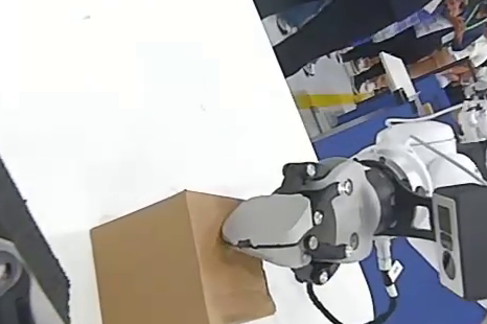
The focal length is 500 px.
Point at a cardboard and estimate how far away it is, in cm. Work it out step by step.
Pixel: (167, 276)
Endpoints: (97, 287), (236, 251)
Apparent size = √((236 - 97)² + (287 - 251)²) = 144 px
Physical size ≈ 9.2 cm
Depth = focal length × physical size / apparent size = 500 × 9.2 / 144 = 31.9 cm
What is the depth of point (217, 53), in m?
0.625
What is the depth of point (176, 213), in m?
0.305
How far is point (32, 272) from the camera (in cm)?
8.5
